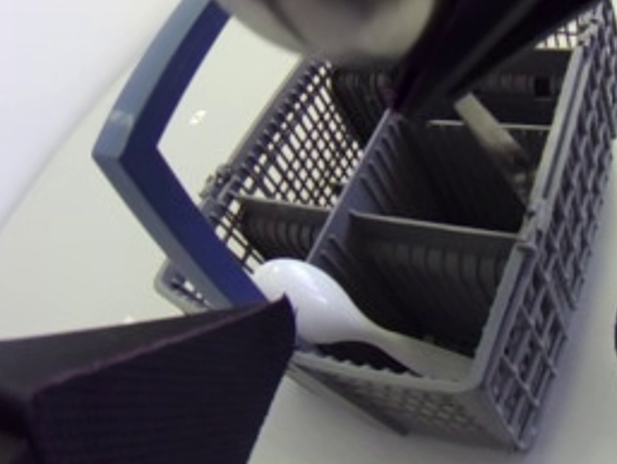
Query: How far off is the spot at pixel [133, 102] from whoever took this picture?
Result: about 128 millimetres
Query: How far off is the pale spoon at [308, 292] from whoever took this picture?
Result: about 197 millimetres
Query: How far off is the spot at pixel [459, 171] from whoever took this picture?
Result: about 249 millimetres
